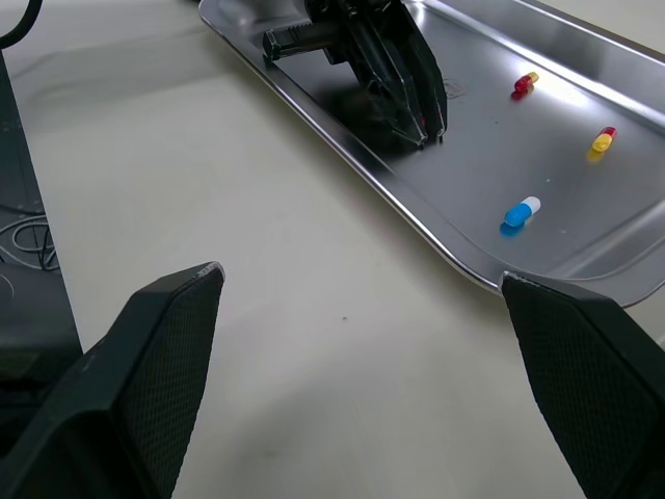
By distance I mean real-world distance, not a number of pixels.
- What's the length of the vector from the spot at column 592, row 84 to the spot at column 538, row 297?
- Approx. 23.3cm
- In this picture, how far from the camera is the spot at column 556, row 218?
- Approx. 18.0cm
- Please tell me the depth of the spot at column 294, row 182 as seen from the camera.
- Approx. 19.5cm
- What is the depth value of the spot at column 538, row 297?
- Approx. 8.6cm
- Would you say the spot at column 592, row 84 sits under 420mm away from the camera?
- Yep
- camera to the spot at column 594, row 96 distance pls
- Approx. 24.7cm
